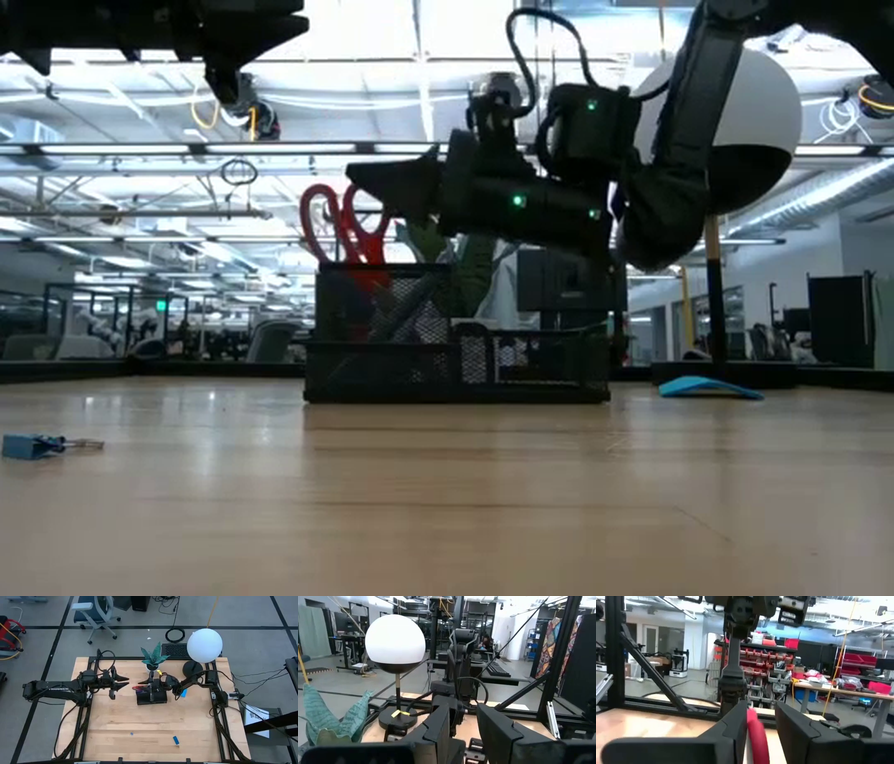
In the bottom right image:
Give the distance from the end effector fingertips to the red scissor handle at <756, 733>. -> Close to 1.0in.
